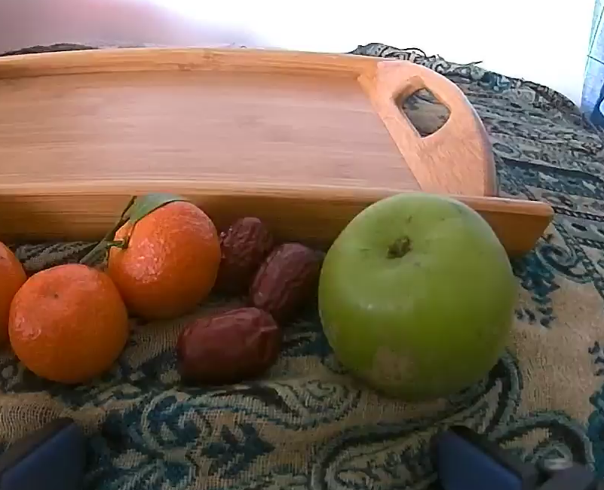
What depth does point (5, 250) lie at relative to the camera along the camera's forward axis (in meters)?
0.165

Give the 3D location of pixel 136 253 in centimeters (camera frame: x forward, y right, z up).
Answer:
(16.8, -5.0, -0.2)

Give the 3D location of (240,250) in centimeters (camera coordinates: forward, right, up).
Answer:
(18.9, -2.1, -0.2)

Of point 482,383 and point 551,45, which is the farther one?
point 551,45

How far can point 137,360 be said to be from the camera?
0.164 metres

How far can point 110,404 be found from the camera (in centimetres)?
15.0

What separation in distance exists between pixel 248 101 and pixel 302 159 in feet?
0.317

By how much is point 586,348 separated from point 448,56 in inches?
23.36

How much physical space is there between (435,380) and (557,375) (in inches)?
2.35

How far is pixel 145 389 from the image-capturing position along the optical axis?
0.155m

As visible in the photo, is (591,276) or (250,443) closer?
(250,443)

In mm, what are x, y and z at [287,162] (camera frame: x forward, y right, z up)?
(273, -7, 41)

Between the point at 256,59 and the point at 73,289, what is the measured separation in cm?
31.0

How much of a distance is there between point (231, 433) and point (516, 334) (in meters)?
0.106

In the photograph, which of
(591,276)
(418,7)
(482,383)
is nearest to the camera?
(482,383)

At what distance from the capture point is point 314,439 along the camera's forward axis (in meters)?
0.148

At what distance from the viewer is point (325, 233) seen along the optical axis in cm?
21.1

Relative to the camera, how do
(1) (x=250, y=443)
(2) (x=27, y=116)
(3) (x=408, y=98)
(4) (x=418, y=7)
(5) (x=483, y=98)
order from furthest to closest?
1. (4) (x=418, y=7)
2. (5) (x=483, y=98)
3. (3) (x=408, y=98)
4. (2) (x=27, y=116)
5. (1) (x=250, y=443)

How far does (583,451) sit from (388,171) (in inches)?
6.45

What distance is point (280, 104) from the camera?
13.95 inches

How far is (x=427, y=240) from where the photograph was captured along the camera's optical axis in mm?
150

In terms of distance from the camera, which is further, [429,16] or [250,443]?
[429,16]

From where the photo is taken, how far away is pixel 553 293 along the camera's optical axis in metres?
0.214
